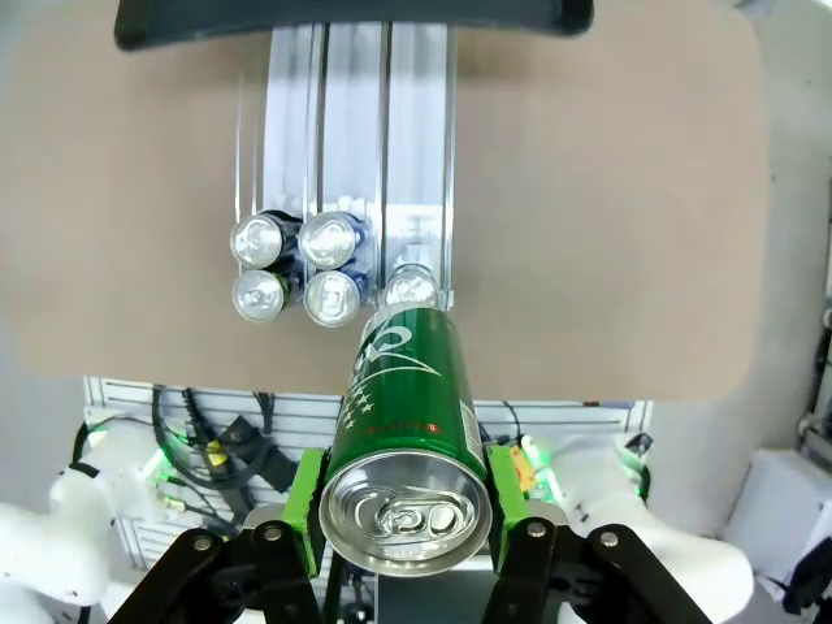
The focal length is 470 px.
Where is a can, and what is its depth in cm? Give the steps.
Pixel: (330, 237)
Opposite edges: (312, 218), (352, 257)
Span in the image = √((352 - 312)² + (257 - 218)²) = 56 px
Physical span ≈ 5.1 cm
Distance from the camera = focal length × physical span / span in the image = 470 × 5.1 / 56 = 42.8 cm
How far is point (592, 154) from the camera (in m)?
0.529
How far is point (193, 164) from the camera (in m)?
0.528
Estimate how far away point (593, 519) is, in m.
0.596
